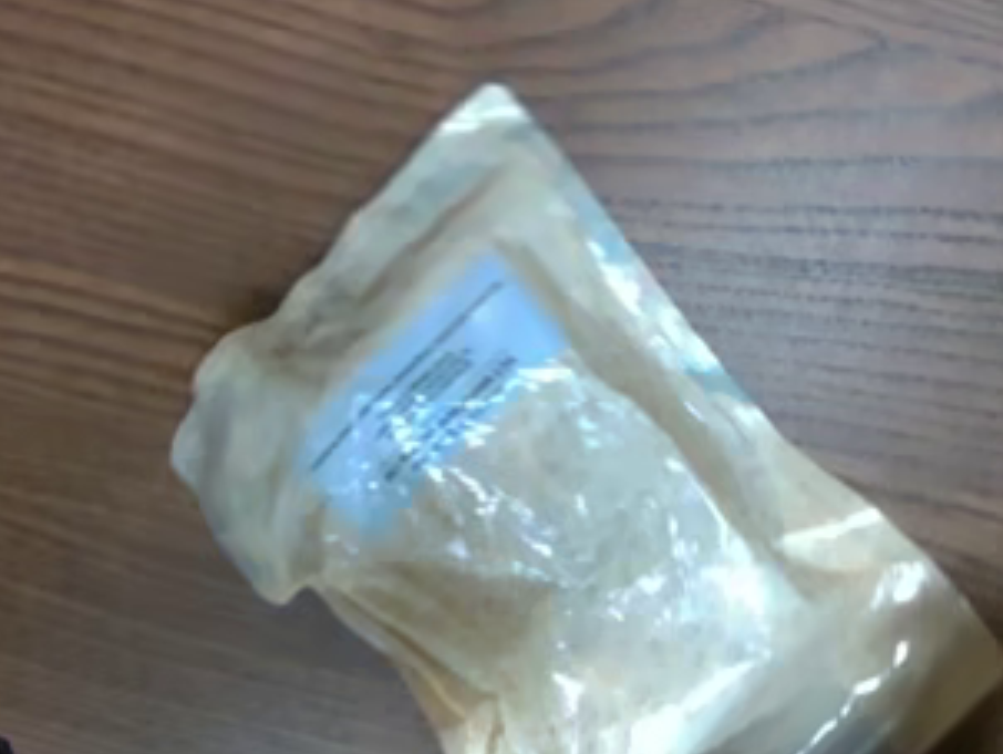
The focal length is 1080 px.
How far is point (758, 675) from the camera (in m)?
0.313
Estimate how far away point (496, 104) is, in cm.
30.8
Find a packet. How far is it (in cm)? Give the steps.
Position in the image: (479, 453)
Opposite edges: (419, 702), (753, 402)
Apparent size = sqrt((753 - 419)^2 + (702 - 402)^2) = 449 px
Real size ≈ 13.2 cm
Depth = focal length * real size / apparent size = 1080 * 13.2 / 449 = 31.8 cm
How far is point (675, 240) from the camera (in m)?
0.315
